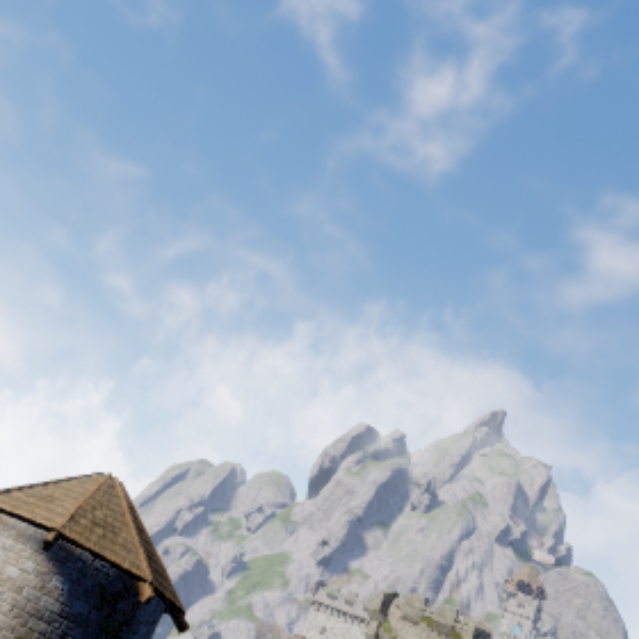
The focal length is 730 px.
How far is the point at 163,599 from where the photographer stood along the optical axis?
1674cm

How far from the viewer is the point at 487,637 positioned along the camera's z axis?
169 ft

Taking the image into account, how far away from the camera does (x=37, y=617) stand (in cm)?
1463

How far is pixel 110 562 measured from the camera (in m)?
15.5

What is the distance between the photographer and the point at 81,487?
58.0 ft

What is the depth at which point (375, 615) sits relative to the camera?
174 feet

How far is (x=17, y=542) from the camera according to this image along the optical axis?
603 inches

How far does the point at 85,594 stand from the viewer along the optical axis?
15.2m

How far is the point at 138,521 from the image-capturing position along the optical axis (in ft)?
60.9
